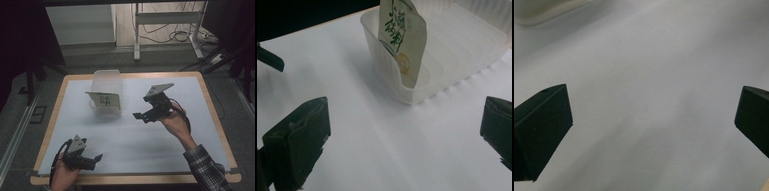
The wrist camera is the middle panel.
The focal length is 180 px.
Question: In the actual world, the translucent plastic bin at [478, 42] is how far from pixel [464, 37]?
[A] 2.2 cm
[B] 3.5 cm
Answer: [A]

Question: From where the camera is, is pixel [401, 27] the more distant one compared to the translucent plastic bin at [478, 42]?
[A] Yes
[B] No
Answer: [B]

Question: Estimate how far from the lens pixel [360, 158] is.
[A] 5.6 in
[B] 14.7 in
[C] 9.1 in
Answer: [C]

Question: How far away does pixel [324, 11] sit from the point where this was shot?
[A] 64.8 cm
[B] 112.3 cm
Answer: [B]

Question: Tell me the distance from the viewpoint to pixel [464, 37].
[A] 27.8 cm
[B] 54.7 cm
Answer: [A]

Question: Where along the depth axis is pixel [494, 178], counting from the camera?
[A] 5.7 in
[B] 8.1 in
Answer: [B]

